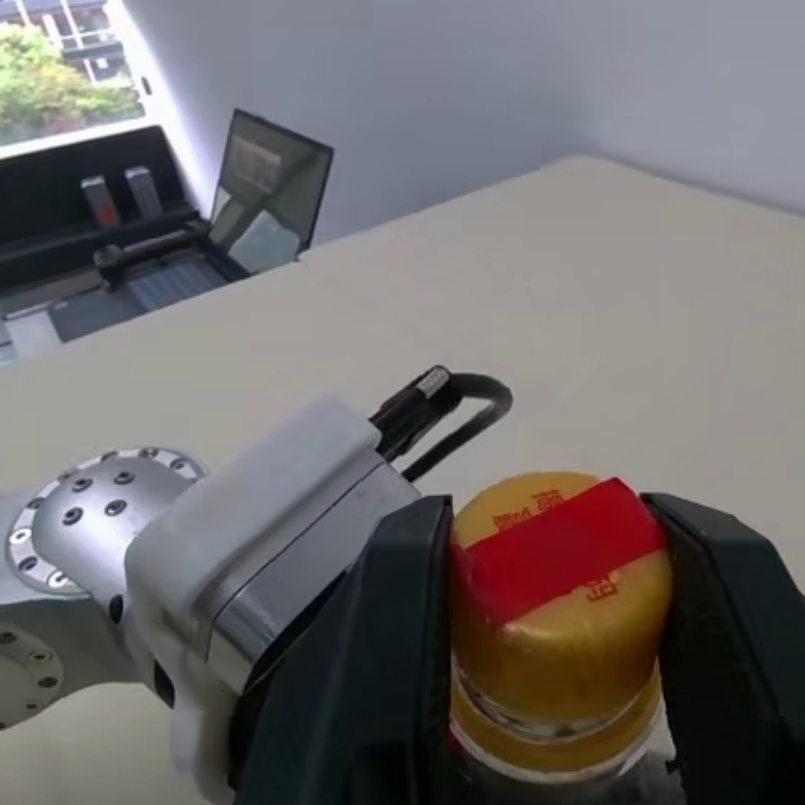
Work out how long the red strip is. Tell me briefly. Answer: Around 2.4 cm long.
